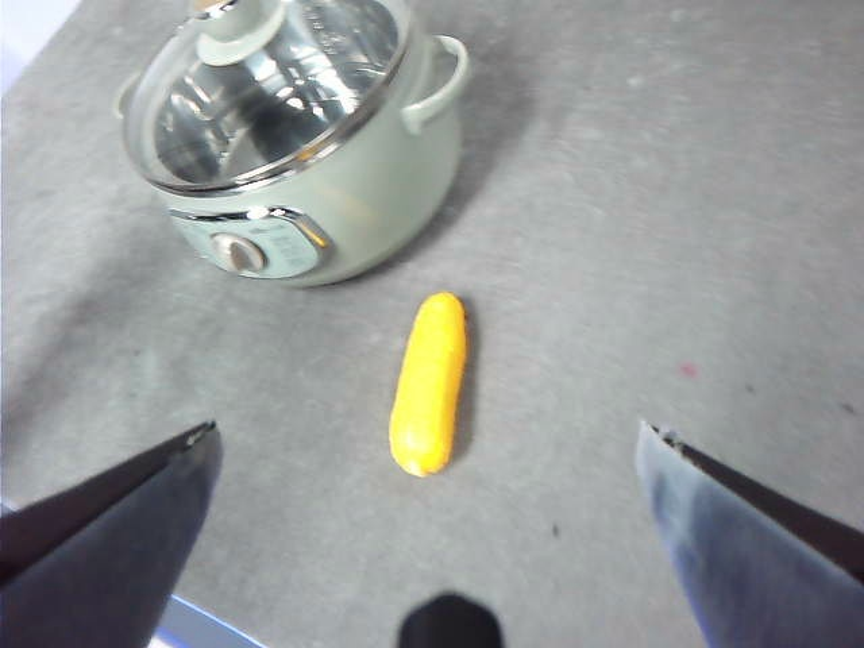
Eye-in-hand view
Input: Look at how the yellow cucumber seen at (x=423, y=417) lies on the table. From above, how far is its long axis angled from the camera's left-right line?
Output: 82°.
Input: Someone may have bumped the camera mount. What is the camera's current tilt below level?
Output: 58°.
